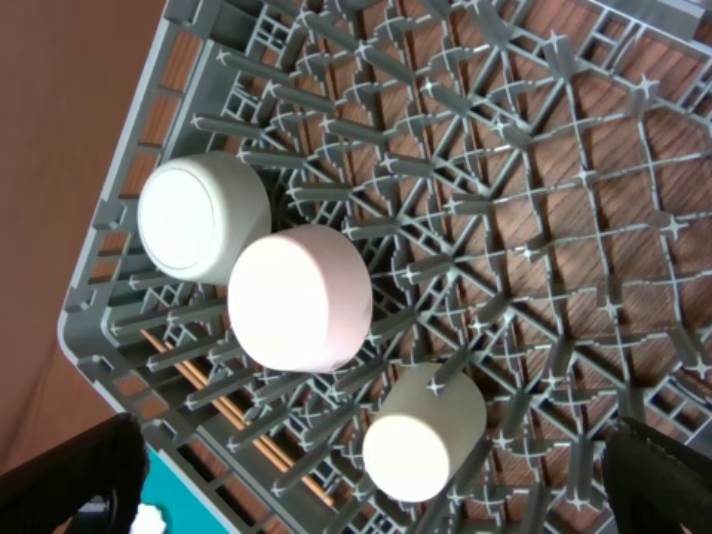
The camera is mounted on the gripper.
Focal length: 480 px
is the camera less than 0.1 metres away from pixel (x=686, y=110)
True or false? False
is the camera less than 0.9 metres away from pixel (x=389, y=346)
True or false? True
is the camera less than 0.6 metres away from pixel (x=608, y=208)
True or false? True
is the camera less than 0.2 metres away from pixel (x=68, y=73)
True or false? False
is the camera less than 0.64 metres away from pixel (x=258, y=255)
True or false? True
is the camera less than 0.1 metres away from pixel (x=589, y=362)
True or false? False
